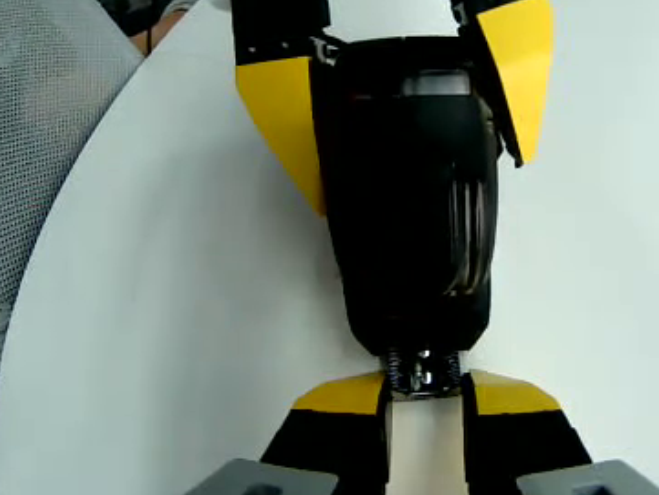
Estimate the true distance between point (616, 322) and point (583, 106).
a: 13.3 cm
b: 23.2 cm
a
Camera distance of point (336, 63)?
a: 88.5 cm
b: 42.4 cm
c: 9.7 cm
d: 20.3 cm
c
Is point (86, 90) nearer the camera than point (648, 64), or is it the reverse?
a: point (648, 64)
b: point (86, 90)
a
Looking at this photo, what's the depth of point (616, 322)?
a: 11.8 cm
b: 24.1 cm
a
